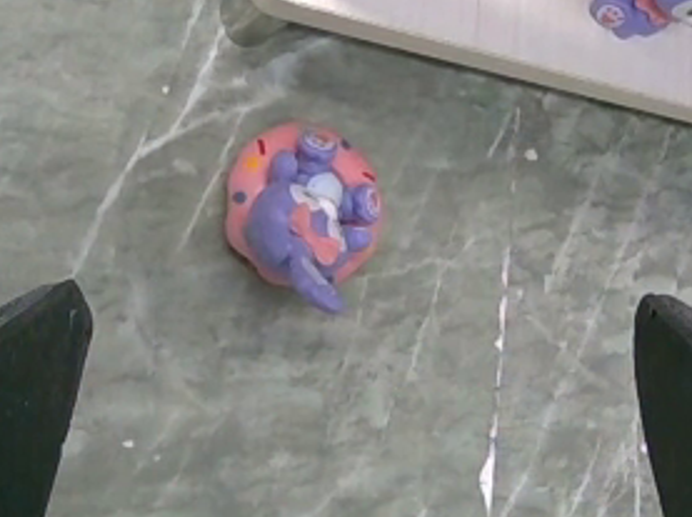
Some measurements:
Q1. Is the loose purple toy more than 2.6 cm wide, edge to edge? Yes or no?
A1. yes

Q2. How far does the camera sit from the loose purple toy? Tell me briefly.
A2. The depth at the loose purple toy is 32.1 cm.

